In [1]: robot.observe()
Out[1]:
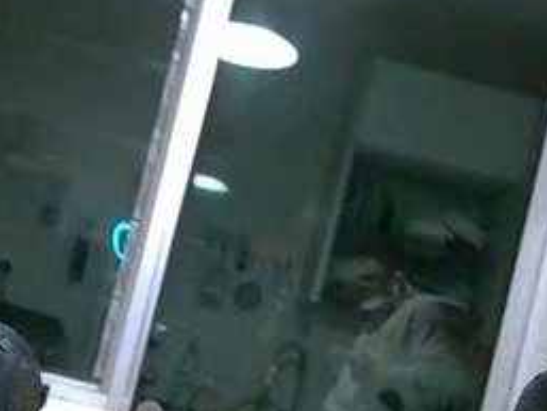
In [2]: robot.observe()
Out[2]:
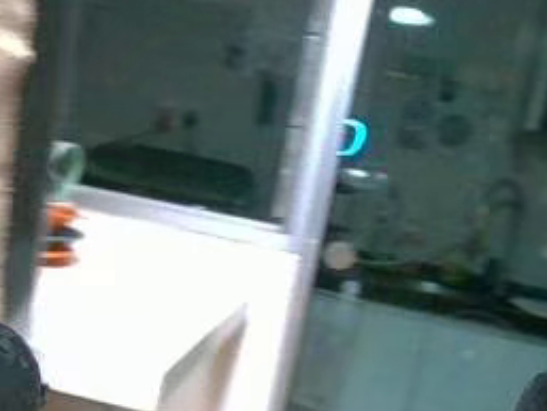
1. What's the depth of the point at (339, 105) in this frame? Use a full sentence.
Seen from the camera, the point at (339, 105) lies at a depth of 1074 mm.
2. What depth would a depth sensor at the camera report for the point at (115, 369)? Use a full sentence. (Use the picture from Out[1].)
From where the picture was taken, the point at (115, 369) is about 1136 mm away.
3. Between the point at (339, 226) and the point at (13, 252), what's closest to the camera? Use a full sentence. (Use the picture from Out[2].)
Comparing the point at (339, 226) with the point at (13, 252), the nearer to the camera is the point at (13, 252).
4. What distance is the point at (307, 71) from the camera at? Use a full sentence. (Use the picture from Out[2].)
The distance between the lens and the point at (307, 71) is 1077 mm.
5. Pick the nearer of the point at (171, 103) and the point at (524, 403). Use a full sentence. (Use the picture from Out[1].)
Comparing the point at (171, 103) and the point at (524, 403), the smaller distance from the camera belongs to the point at (524, 403).
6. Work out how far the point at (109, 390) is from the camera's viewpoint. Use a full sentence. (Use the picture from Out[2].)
The point at (109, 390) lies at roughly 663 mm from the camera.
